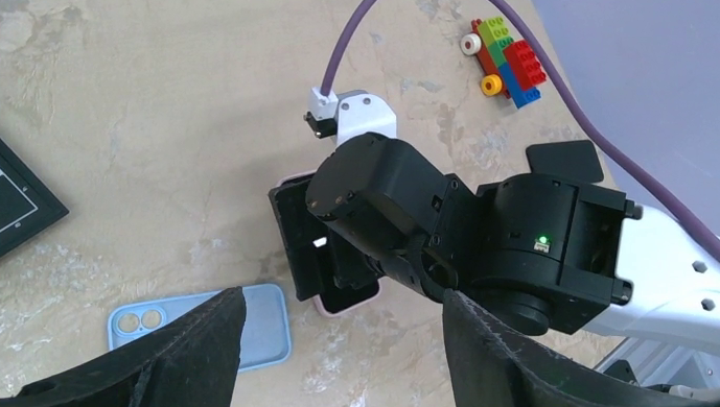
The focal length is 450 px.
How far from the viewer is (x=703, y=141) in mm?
628

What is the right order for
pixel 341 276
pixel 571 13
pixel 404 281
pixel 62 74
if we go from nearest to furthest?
pixel 404 281, pixel 341 276, pixel 62 74, pixel 571 13

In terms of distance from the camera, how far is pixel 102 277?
38.1 cm

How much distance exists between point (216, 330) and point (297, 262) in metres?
0.251

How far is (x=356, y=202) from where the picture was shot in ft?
0.792

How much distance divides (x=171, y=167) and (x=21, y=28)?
173mm

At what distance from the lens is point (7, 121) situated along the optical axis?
0.382 meters

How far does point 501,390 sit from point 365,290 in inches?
13.50

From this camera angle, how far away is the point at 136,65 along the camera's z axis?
44.1 cm

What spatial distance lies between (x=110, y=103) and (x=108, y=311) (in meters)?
0.190

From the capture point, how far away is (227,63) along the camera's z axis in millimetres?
483

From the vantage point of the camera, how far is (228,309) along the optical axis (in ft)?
0.420

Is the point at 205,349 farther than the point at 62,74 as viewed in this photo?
No

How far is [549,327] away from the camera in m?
0.247

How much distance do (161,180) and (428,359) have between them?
0.337m

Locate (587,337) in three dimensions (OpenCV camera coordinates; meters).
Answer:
(0.320, 0.189, 0.613)

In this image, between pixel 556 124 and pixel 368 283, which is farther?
pixel 556 124

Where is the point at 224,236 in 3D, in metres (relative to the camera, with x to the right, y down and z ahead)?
(-0.131, 0.032, 0.434)

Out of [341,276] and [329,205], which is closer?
[329,205]

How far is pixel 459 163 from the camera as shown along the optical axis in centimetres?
58.9

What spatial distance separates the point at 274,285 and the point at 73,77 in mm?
263

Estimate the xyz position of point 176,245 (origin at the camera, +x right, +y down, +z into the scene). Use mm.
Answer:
(-169, 39, 413)

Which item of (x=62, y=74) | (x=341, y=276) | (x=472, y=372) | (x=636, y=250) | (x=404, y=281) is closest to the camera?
(x=472, y=372)
